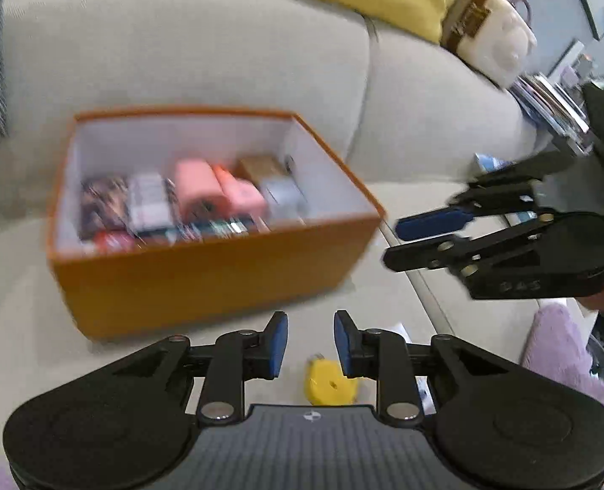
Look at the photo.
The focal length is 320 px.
Between the surface at [536, 279] and the surface at [263, 293], which is at greater depth?
Of the pair the surface at [536, 279] and the surface at [263, 293], the one farther out is the surface at [263, 293].
I want to know how far the surface at [116, 251] is from the camera. Report lengths in meters.
From where the picture was taken, the surface at [116, 251] is about 0.182m away.
Does the surface at [535, 64] or the surface at [87, 124] sit farther from the camera?
Comparing the surface at [535, 64] with the surface at [87, 124], the object at greater depth is the surface at [535, 64].
How far from the surface at [116, 251] is the surface at [535, 64]? Report lengths in meters.
Going straight from the surface at [535, 64] to the surface at [116, 251] covers 1.324m.
Depth reading at the surface at [316, 402]? Report lengths in meters.
Along the camera's viewing axis, the surface at [316, 402] is 0.276m out.
Find the distance between the surface at [436, 140] and the camera. Report lengths in meters.
The surface at [436, 140] sits 0.622m from the camera.
Not the pixel distance, the real one: how far is the surface at [436, 140] from the surface at [316, 402]? Report lengths in meters.
Measured point to point, the surface at [436, 140] and the surface at [316, 402] are 0.585m apart.
